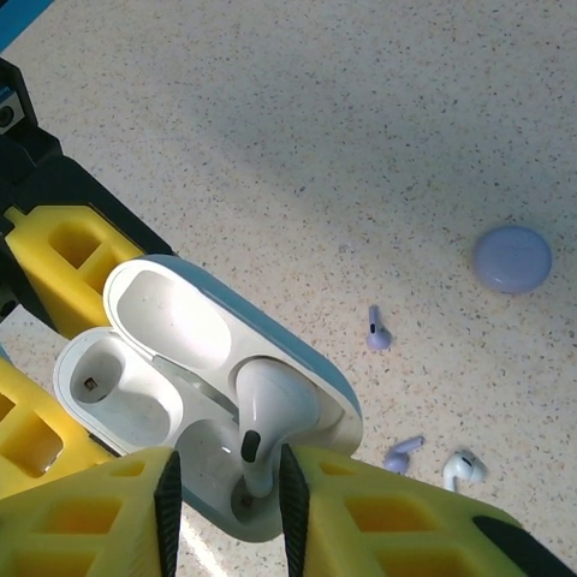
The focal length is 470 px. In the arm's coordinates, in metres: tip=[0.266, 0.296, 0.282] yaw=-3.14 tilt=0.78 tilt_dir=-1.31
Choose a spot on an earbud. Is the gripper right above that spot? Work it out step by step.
Earbud: pixel (278, 402)
Where the gripper would land: (235, 466)
Offset right in the image ≈ 0.010 m
Offset up in the image ≈ 0.012 m
Image right, in the arm's axes = (cos(yaw), sin(yaw)) = (cos(-3.14), sin(-3.14)) = (-1.000, -0.002)
Image up, in the arm's axes = (-sin(yaw), cos(yaw)) = (0.002, -1.000)
Move = offset right × image right + offset up × image up = 0.010 × (-1.000, -0.002) + 0.012 × (0.002, -1.000) = (-0.010, -0.012) m
New position = tip + move = (0.266, 0.296) + (-0.010, -0.012) = (0.256, 0.284) m
Distance to move = √((-0.010)² + (-0.012)²) = 0.016 m
Lined up (within 0.02 m)? 0.016 < 0.02, so yes
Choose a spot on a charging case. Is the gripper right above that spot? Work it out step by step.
Charging case: pixel (147, 381)
Where the gripper would land: (235, 466)
Offset right in the image ≈ -0.019 m
Offset up in the image ≈ 0.017 m
Image right, in the arm's axes = (cos(yaw), sin(yaw)) = (cos(-3.14), sin(-3.14)) = (-1.000, -0.002)
Image up, in the arm's axes = (-sin(yaw), cos(yaw)) = (0.002, -1.000)
Move = offset right × image right + offset up × image up = -0.019 × (-1.000, -0.002) + 0.017 × (0.002, -1.000) = (0.019, -0.017) m
New position = tip + move = (0.266, 0.296) + (0.019, -0.017) = (0.285, 0.279) m
Distance to move = √(0.019² + (-0.017)²) = 0.025 m
Lined up (within 0.02 m)? 0.025 ≥ 0.02, so no
